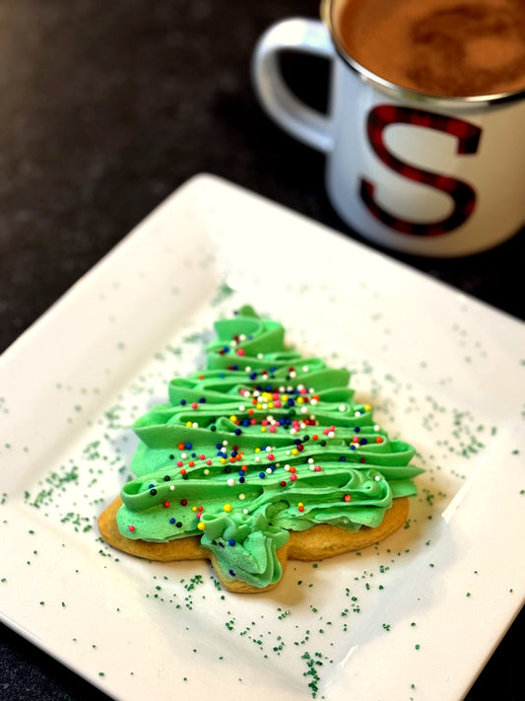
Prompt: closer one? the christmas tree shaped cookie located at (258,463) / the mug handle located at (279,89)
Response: The christmas tree shaped cookie

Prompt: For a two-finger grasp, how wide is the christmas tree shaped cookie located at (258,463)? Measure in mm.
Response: 90 millimeters

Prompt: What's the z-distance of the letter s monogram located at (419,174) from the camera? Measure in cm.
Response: 50.3 centimeters

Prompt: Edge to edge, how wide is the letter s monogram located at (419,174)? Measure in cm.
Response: 4.8 centimeters

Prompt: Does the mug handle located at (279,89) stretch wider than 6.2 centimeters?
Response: No

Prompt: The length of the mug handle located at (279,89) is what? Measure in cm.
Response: 4.9 centimeters

